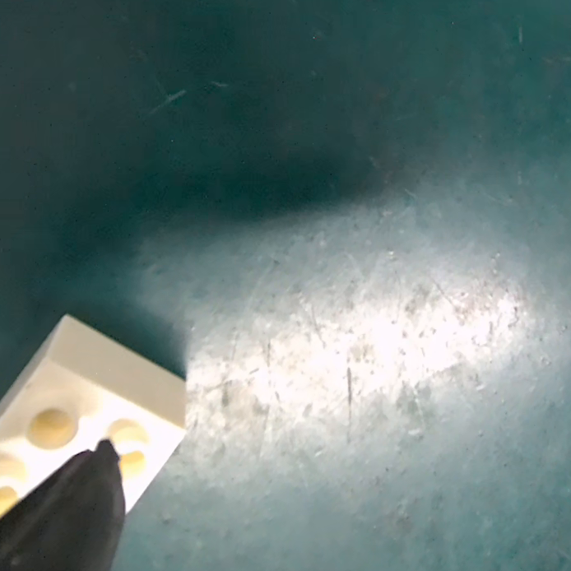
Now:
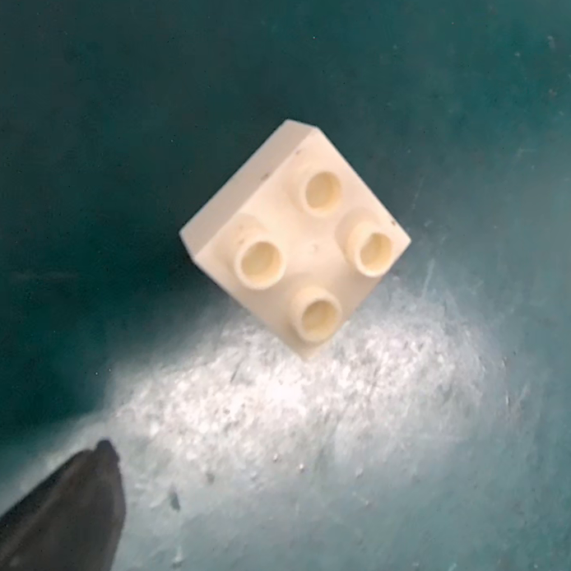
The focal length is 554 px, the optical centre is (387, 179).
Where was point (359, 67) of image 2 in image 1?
[140, 248]
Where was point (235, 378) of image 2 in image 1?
hidden
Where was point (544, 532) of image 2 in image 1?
out of view
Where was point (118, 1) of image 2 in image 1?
out of view
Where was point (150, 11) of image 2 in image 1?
out of view
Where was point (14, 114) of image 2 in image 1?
out of view
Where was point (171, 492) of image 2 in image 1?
out of view
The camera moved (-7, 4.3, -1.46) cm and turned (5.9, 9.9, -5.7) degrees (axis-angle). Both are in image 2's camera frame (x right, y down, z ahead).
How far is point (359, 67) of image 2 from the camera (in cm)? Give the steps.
In image 1: (140, 248)
Lens distortion: small, but non-square pixels can throw off triangulation
Depth by eye ≈ 12.4 cm
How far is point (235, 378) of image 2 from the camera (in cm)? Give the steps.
In image 1: hidden, so can't triangulate
Depth by eye ≈ 12.1 cm
